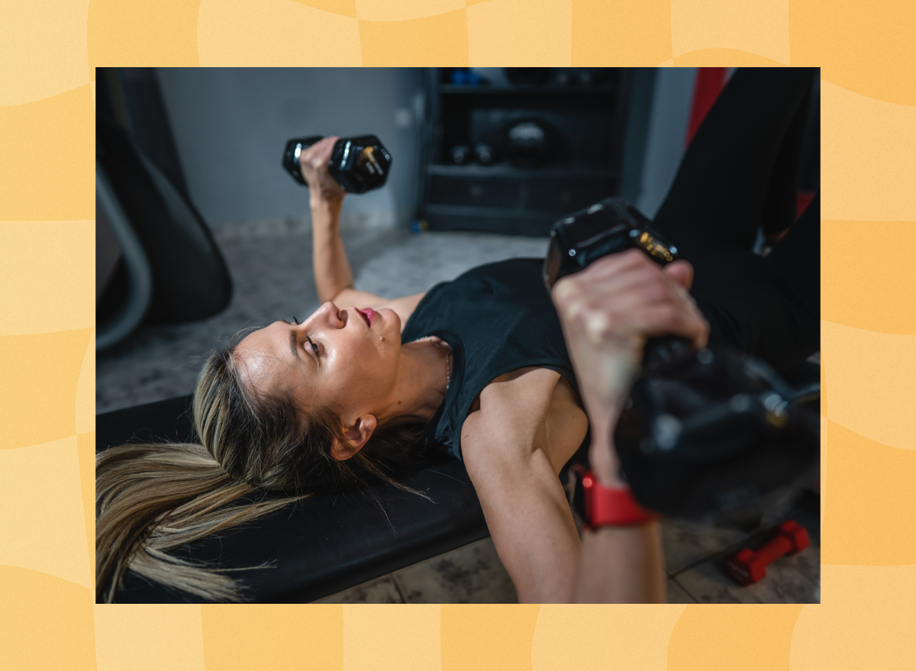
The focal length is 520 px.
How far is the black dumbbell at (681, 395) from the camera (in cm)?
46.4
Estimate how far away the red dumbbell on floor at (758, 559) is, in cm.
130.0
